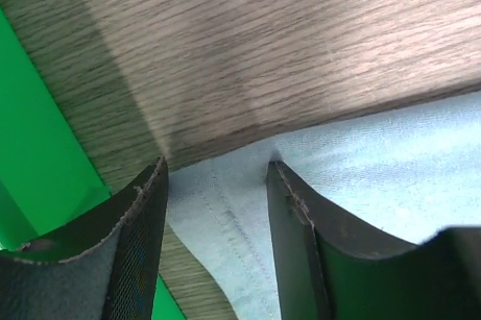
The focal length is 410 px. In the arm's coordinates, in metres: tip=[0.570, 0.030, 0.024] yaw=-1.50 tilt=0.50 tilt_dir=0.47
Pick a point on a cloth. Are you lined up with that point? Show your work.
Cloth: pixel (471, 160)
Spot straight below the gripper: (223, 158)
Error right in the image ≈ 0.085 m
Error up in the image ≈ 0.009 m
Image right, in the arm's axes = (cos(yaw), sin(yaw)) = (cos(-1.50), sin(-1.50)) = (0.071, -0.997)
Image up, in the arm's axes = (-sin(yaw), cos(yaw)) = (0.997, 0.071)
Move = error right × image right + error up × image up = 0.085 × (0.071, -0.997) + 0.009 × (0.997, 0.071) = (0.015, -0.084) m
Target = tip + move = (0.570, 0.030) + (0.015, -0.084) = (0.585, -0.054) m
Distance to move = √(0.015² + (-0.084)²) = 0.085 m
Lined up (within 0.02 m)? 0.085 ≥ 0.02, so no
